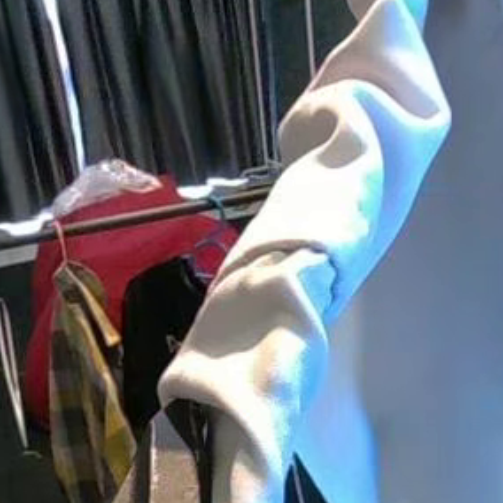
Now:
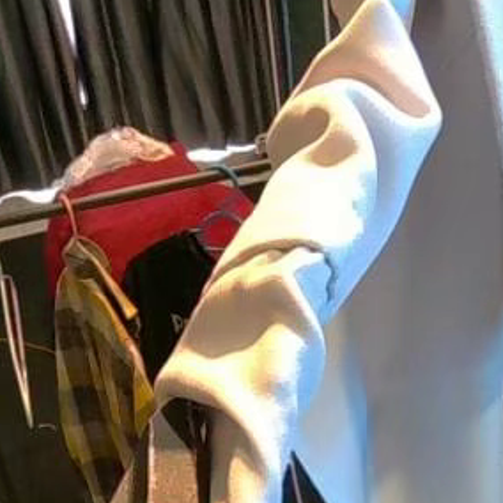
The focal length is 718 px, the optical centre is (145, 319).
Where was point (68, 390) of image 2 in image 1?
[58, 411]
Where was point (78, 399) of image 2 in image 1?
[67, 420]
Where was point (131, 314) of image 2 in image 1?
[114, 341]
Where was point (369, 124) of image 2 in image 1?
moved
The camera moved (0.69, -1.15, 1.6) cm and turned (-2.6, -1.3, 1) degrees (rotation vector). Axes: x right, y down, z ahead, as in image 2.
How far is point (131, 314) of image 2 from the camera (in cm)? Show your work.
Same point in image 1: (114, 341)
Lens distortion: small
Without the rotation = (114, 341) rotated by (2.6, 1.3, -1) degrees = (130, 309)
Shift in y = 309 - 314 = -5 px, too small to triangulate
Estimated depth ≈ 99.3 cm
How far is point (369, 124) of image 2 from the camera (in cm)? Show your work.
Same point in image 1: it moved, so can't triangulate
Estimated depth ≈ 11.2 cm
